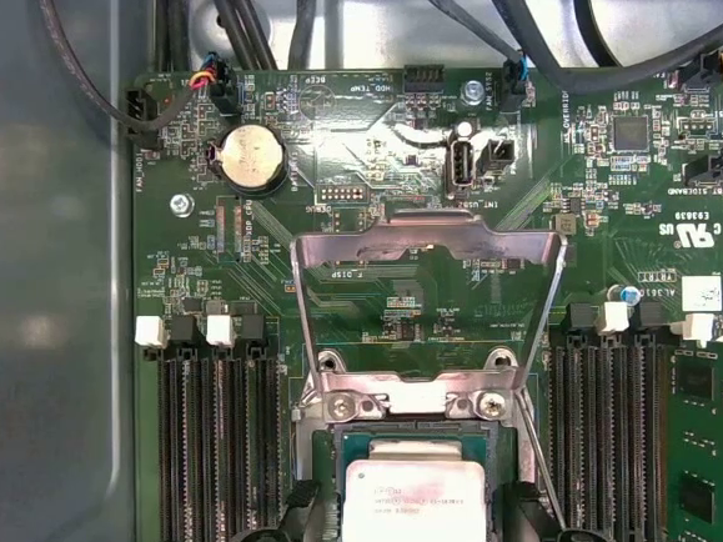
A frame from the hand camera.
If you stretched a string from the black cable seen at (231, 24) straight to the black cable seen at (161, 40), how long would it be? Roughly 0.026 m.
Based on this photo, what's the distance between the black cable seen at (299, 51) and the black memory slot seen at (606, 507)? Best guess: 0.184 m.
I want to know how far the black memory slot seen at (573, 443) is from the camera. Close to 0.157 m.
